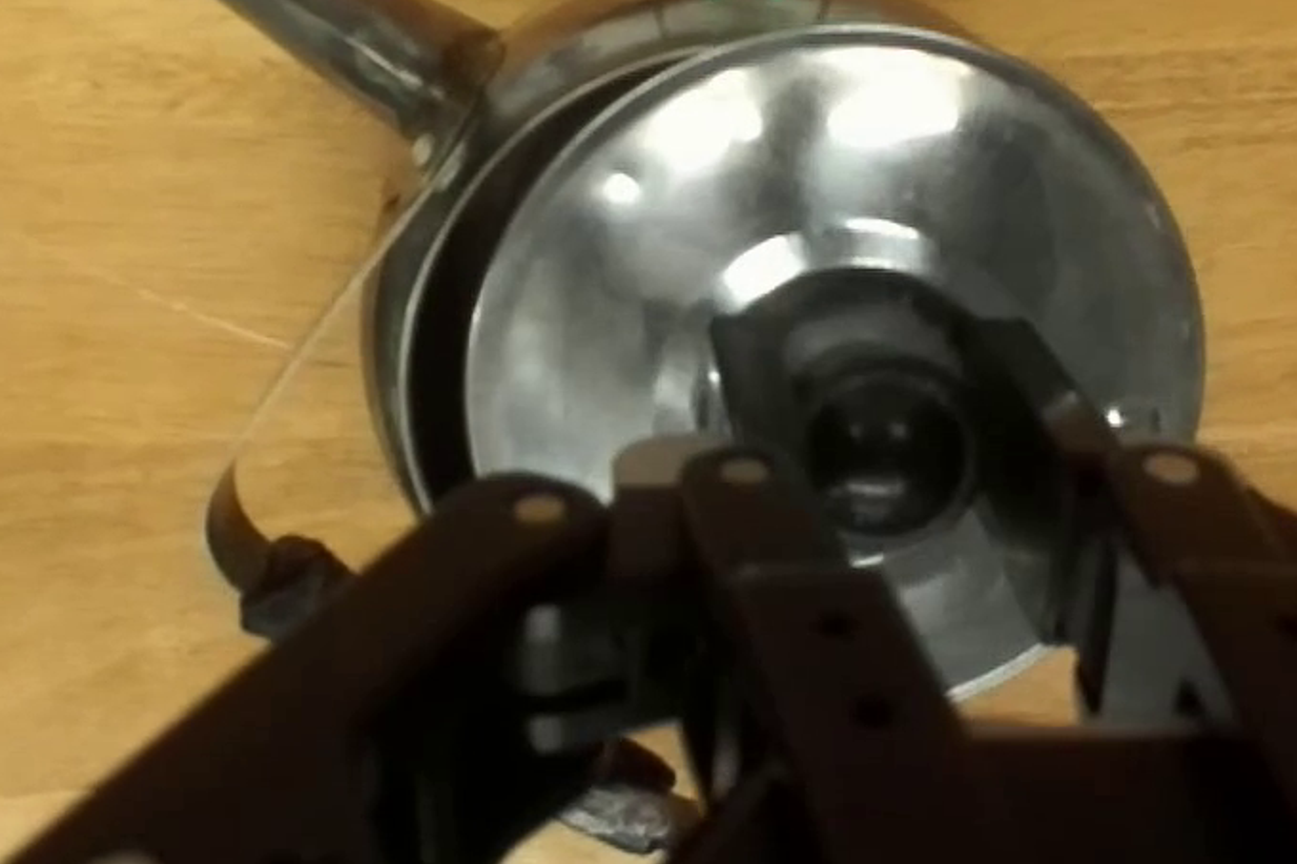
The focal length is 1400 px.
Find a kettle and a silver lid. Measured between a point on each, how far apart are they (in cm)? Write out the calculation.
Kettle: pixel (332, 18), depth ≈ 18.3 cm
Silver lid: pixel (639, 235), depth ≈ 17.2 cm
Difference across the image ≈ 4.9 cm
Depth difference = 18.3 - 17.2 = 1.1 cm
Distance = sqrt(difference across the image^2 + depth difference^2) = sqrt(4.9^2 + 1.1^2) = 5.0 cm
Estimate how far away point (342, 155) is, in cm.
25.0
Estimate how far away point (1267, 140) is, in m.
0.255
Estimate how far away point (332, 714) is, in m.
0.094
